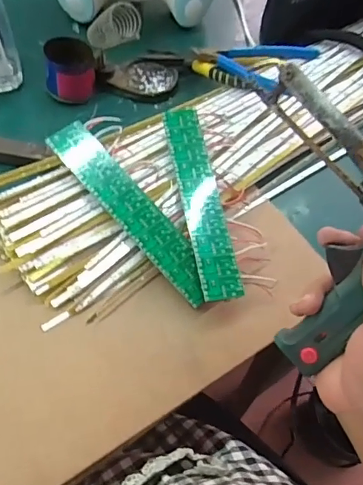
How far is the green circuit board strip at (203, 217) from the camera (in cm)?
43.2
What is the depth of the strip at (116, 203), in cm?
42.3
